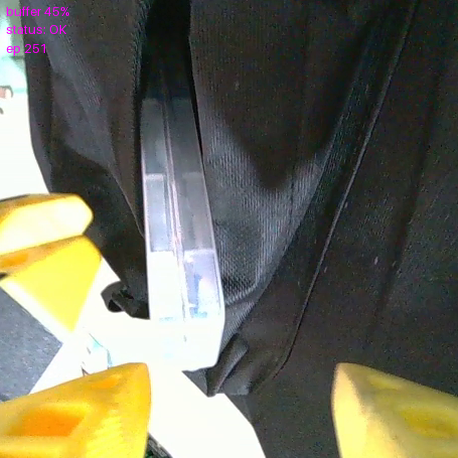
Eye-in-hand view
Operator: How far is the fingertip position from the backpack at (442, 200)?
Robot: 0.066 meters
